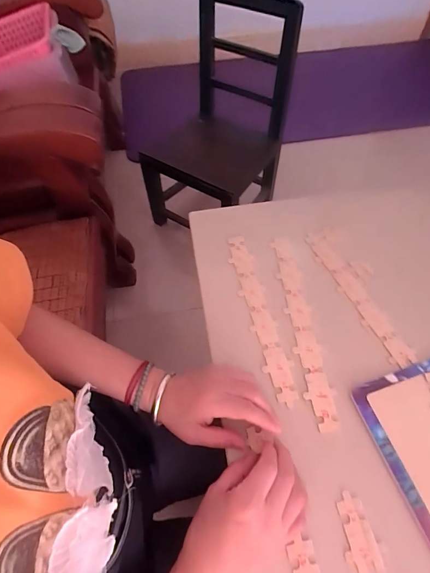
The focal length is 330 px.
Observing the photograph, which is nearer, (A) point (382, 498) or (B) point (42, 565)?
(B) point (42, 565)

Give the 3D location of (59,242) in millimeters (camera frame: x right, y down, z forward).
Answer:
(-330, -94, 714)

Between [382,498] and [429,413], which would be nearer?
[382,498]

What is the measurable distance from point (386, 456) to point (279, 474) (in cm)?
12.4

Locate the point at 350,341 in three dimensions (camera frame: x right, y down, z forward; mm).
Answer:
(169, 68, 414)

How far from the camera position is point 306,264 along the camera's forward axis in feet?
1.589

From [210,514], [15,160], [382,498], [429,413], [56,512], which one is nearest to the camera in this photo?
[56,512]

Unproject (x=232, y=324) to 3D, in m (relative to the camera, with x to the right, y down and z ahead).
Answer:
(0.023, 0.048, 0.426)

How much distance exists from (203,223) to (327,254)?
0.197m

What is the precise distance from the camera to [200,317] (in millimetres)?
1131

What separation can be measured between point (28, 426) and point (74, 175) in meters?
0.626

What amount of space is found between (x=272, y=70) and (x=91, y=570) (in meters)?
1.097

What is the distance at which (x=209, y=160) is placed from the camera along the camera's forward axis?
1.328 m

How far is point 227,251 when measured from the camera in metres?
0.495

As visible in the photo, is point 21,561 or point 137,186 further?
point 137,186

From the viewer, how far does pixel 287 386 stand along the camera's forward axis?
1.279 ft

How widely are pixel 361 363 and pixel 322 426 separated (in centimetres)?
8.9

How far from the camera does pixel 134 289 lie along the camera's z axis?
3.933ft

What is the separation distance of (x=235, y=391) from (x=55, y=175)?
2.025 ft

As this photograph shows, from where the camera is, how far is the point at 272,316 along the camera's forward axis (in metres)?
0.437

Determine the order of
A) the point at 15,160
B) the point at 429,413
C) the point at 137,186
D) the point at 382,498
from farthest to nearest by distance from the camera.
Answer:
the point at 137,186 → the point at 15,160 → the point at 429,413 → the point at 382,498

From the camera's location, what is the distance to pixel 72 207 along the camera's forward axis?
0.839 metres

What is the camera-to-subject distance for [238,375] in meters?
0.363
